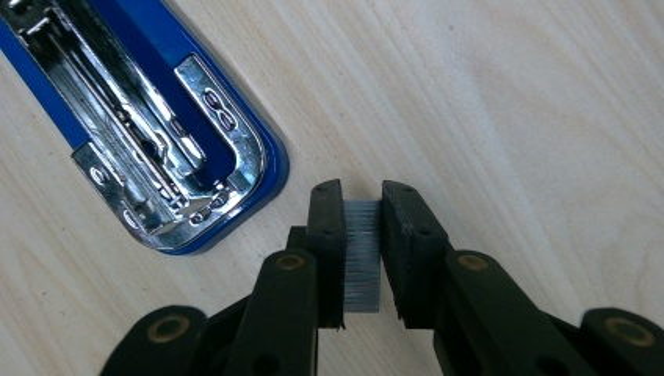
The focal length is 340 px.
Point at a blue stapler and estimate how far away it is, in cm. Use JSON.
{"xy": [180, 159], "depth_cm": 10.6}
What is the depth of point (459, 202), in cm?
12.0
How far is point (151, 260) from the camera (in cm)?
12.6
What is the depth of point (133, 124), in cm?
10.5
